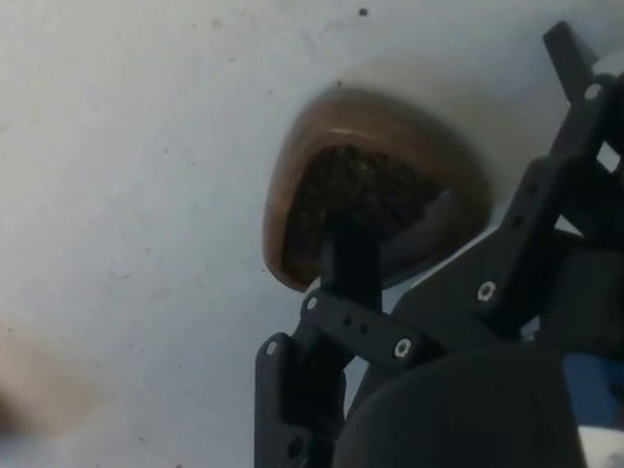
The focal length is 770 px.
The distance between the lens and the surface at (3,130) is 29.4 centimeters.
Comparing the surface at (556,122) and the surface at (135,197), the more distant object is the surface at (135,197).
Given the surface at (167,335) and the surface at (474,15), the farther one from the lens is the surface at (167,335).
The camera is separated from the surface at (538,34) by 23.8 centimeters.
The camera's distance to the surface at (74,330) comes out to 37.8 centimeters.
